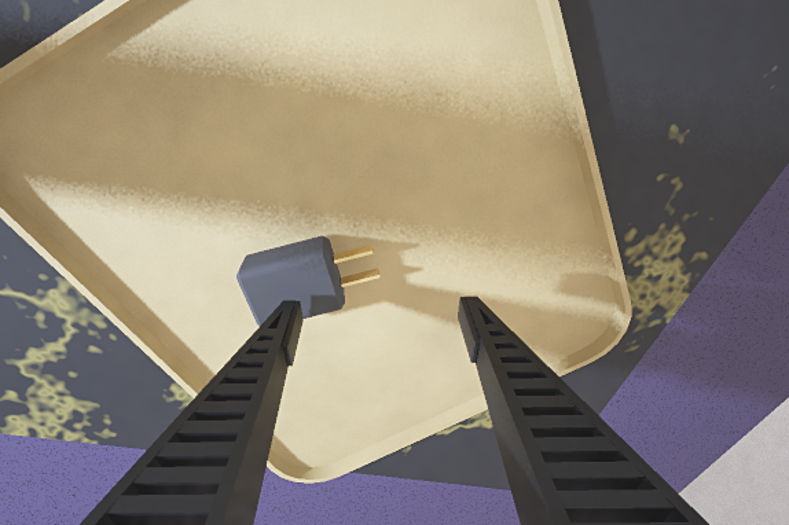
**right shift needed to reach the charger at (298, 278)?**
No

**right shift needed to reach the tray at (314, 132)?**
No

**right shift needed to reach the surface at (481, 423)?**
Yes

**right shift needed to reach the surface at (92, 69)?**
No

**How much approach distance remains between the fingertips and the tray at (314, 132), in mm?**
Estimated 34 millimetres.

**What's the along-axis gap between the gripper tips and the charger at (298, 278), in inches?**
Roughly 0.3 inches.

